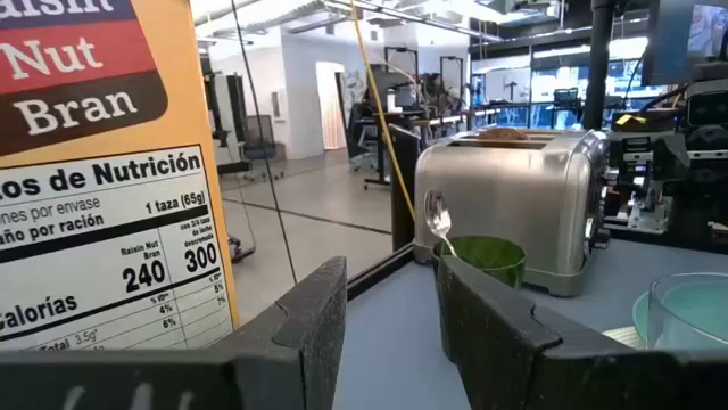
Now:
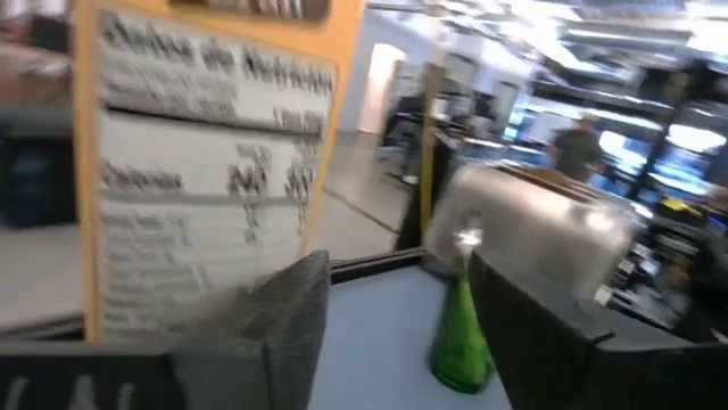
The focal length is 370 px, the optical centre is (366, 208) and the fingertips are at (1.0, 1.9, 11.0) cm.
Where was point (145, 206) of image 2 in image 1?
[44, 334]
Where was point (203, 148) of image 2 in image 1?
[85, 264]
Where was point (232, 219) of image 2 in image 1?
[143, 314]
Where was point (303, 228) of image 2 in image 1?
[223, 294]
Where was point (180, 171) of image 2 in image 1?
[70, 292]
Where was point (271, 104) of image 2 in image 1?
[142, 202]
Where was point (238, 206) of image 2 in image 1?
[144, 301]
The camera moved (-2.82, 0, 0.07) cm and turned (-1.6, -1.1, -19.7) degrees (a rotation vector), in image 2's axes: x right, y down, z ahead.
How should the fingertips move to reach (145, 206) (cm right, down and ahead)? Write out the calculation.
Same point in image 1: (44, 334)
Lens distortion: small
Corrected for the turn = (44, 334) rotated by (1.6, 1.1, 19.7) degrees = (36, 209)
Parallax in x = 36 − 145 = -109 px
Pixels from centre = 36 − 366 = -330 px
Depth = (focal length × move right − pixels from centre × move ahead) / parallax = (370 × (-2.82) − (-330) × 0.07) / (-109) = (-1043.4 − (-23.1)) / (-109) = -1020.3 / (-109) = 9.4 cm
Right of the camera = (x − centre x) × depth / focal length = (145 − 366) × 9.4 / 370 = -5.6 cm
Down from the camera = (y − centre y) × depth / focal length = (206 − 208) × 9.4 / 370 = -0.1 cm
Offset = (right, down, depth) − fingertips = (-5.6, -0.1, 9.4) − (1.0, 1.9, 11.0) = (-6.6, -2.0, -1.6) cm
Between the fingers? no
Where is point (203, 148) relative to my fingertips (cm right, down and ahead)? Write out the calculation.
Same point in image 1: (85, 264)
Lens distortion: small
Corrected for the turn = (85, 264) rotated by (1.6, 1.1, 19.7) degrees = (95, 158)
Parallax in x = 95 − 203 = -108 px
Pixels from centre = 95 − 366 = -271 px
Depth = (focal length × move right − pixels from centre × move ahead) / parallax = (370 × (-2.82) − (-271) × 0.07) / (-108) = (-1043.4 − (-18.97)) / (-108) = -1024.43 / (-108) = 9.5 cm
Right of the camera = (x − centre x) × depth / focal length = (203 − 366) × 9.5 / 370 = -4.2 cm
Down from the camera = (y − centre y) × depth / focal length = (148 − 208) × 9.5 / 370 = -1.5 cm
Offset = (right, down, depth) − fingertips = (-4.2, -1.5, 9.5) − (1.0, 1.9, 11.0) = (-5.2, -3.4, -1.5) cm
Between the fingers? no
